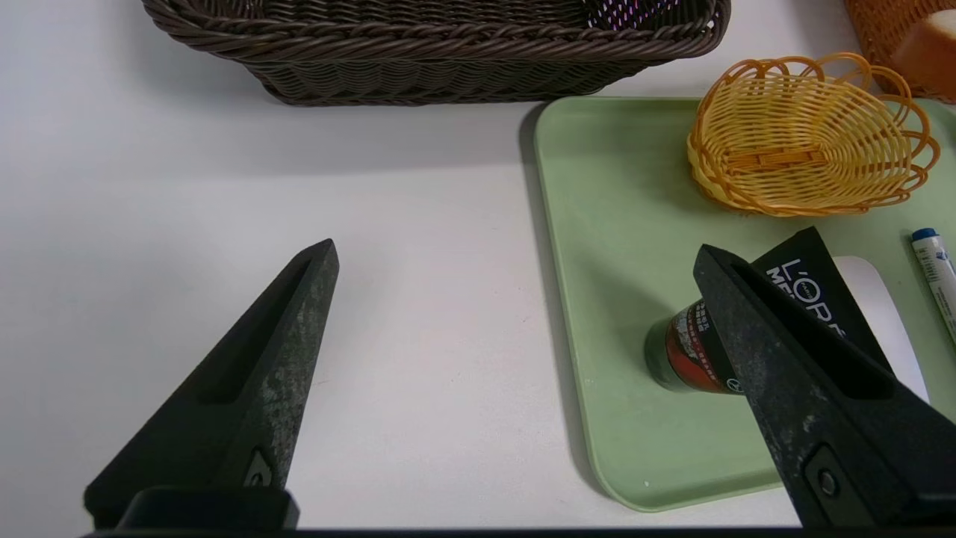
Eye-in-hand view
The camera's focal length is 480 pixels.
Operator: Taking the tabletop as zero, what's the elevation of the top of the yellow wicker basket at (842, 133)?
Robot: 5.0 centimeters
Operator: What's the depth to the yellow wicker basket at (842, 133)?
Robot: 35.7 centimeters
